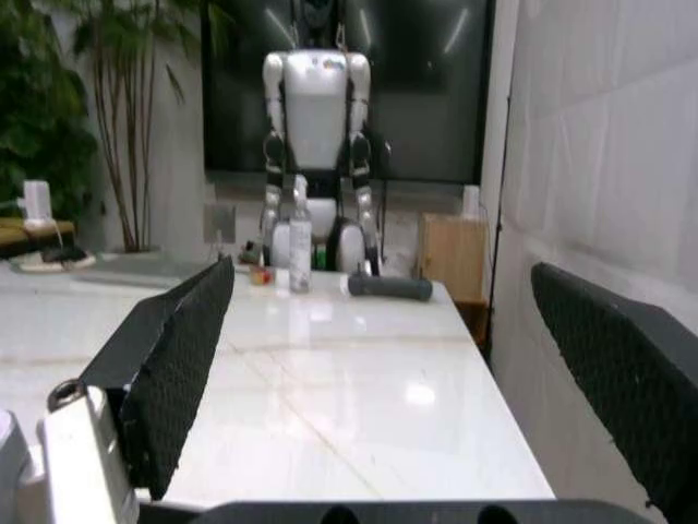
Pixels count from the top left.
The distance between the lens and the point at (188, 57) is 262.2 centimeters.
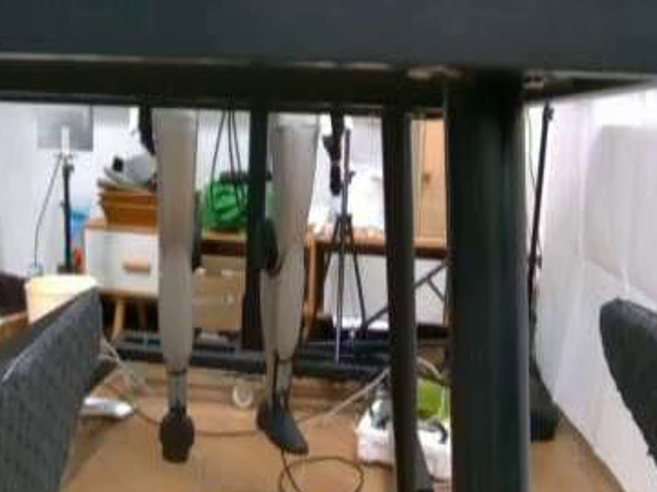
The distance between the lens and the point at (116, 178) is 241.3 centimeters.
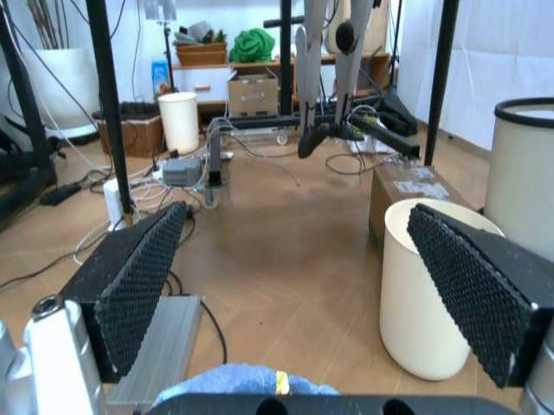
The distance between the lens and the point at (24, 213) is 127.5 centimeters.
